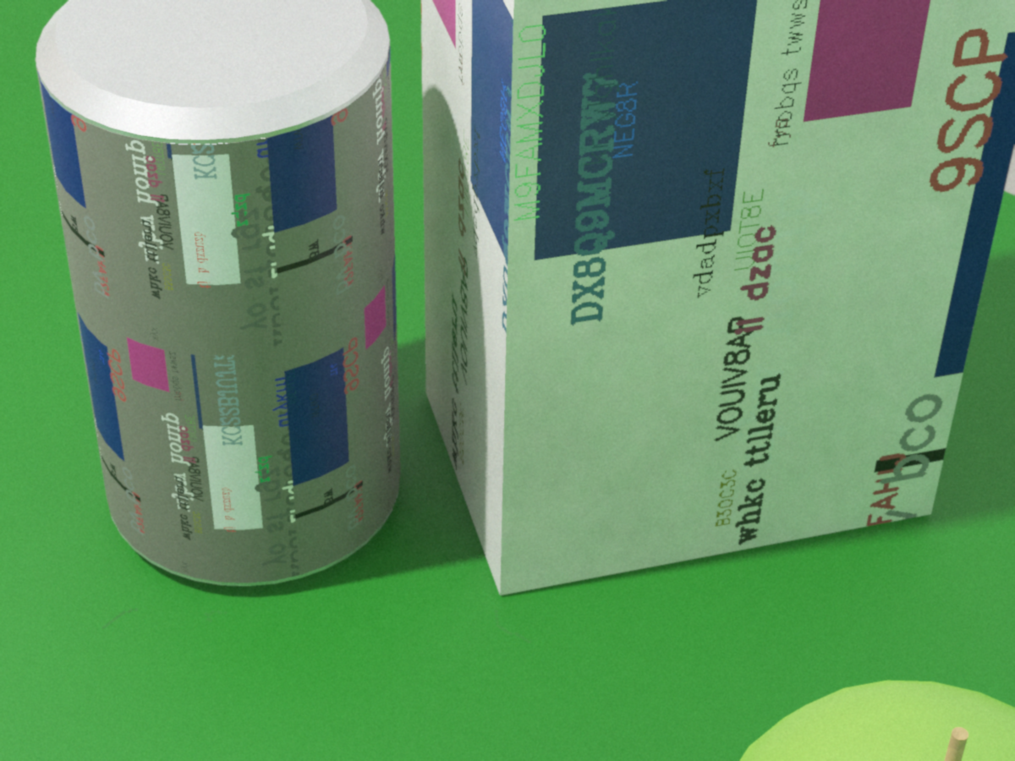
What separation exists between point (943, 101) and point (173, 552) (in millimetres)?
184

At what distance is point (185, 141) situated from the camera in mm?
340

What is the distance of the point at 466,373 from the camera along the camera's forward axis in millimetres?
415

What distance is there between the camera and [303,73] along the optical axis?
0.35 metres

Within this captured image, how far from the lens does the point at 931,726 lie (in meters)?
0.31

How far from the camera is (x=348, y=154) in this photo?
35.7cm

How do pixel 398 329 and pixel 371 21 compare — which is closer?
pixel 371 21

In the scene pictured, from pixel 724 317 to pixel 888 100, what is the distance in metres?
0.05

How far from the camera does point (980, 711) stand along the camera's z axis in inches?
12.35

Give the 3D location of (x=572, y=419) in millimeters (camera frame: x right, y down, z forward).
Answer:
(13, 8, 390)

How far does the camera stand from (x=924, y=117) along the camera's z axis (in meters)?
0.36

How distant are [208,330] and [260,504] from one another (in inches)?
1.86

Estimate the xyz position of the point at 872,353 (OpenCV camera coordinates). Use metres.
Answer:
(0.076, -0.006, 0.400)

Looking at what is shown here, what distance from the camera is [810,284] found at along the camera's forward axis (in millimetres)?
383

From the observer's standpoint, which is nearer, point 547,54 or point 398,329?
point 547,54

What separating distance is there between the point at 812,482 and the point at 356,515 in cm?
9.9
